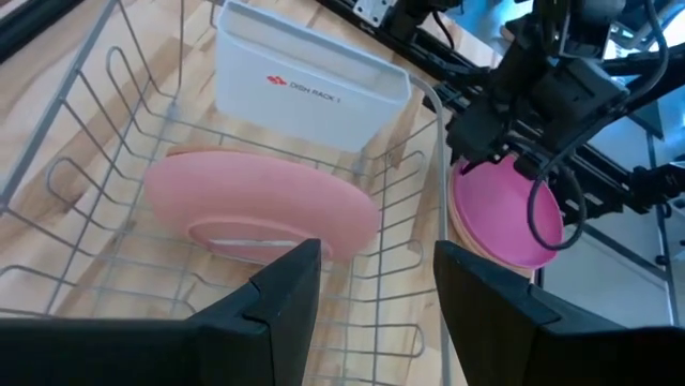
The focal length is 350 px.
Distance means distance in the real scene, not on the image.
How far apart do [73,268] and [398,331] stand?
13.56 inches

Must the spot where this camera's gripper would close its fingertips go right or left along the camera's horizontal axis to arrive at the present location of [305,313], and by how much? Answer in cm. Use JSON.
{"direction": "left", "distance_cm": 2.0}

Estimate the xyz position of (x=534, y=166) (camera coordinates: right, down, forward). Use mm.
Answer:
(227, -35, 414)

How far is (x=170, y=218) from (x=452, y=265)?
226 millimetres

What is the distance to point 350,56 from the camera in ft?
1.181

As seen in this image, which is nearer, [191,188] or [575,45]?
[191,188]

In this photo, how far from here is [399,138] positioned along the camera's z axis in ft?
1.742

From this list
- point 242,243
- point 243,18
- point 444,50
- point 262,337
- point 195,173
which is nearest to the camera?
point 262,337

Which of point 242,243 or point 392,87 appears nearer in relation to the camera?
point 242,243

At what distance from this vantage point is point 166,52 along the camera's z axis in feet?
1.399

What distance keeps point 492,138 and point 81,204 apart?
438 millimetres

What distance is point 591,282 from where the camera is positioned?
5.087 feet

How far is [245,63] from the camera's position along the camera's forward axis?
30.9 centimetres

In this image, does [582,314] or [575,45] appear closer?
[582,314]

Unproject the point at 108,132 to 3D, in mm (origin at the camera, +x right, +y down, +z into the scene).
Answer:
(-254, -68, 367)

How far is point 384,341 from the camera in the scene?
0.406 m

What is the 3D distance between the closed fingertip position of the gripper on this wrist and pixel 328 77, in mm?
243

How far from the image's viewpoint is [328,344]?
1.245 ft

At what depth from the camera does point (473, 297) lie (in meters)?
0.079

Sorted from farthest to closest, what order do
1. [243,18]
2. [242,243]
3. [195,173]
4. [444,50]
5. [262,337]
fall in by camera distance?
1. [444,50]
2. [243,18]
3. [242,243]
4. [195,173]
5. [262,337]

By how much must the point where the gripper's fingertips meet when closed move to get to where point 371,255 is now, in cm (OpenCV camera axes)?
(2.2, 5.6, 32.7)

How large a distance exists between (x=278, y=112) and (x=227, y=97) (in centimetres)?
5.3

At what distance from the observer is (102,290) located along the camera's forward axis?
12.44 inches

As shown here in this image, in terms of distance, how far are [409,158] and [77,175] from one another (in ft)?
1.341

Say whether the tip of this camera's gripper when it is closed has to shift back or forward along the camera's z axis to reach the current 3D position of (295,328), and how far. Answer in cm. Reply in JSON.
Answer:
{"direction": "back", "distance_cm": 3.4}

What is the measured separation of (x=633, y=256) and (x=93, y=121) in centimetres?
224.0

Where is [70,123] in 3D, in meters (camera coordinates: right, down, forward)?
(-0.286, -0.075, 0.355)
